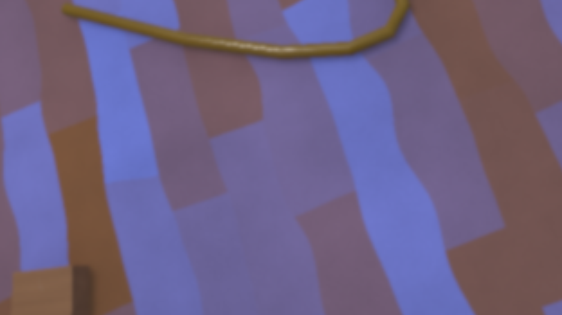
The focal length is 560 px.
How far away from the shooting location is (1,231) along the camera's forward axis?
212 mm

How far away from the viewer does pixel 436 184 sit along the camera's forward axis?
0.176 m

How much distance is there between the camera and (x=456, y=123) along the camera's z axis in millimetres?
177

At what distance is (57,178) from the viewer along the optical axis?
21.1 centimetres

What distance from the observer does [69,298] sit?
19.0cm

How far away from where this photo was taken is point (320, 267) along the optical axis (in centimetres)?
18.1

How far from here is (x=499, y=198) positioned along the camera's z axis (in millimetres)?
170
